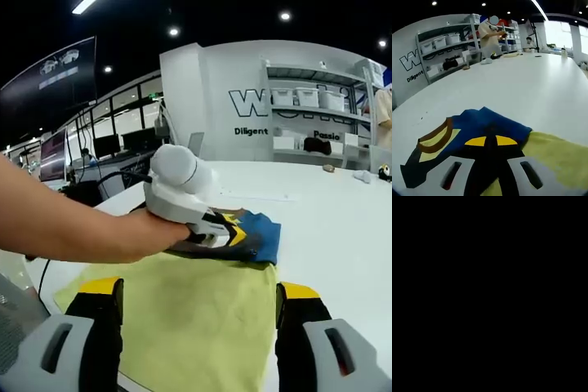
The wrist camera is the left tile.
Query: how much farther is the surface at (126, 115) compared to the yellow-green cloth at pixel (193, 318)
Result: About 3.55 metres.
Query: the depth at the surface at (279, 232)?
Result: About 0.34 metres.
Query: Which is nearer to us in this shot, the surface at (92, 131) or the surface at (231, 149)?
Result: The surface at (231, 149).
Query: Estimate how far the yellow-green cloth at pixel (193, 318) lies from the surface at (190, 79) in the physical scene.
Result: About 2.87 metres.
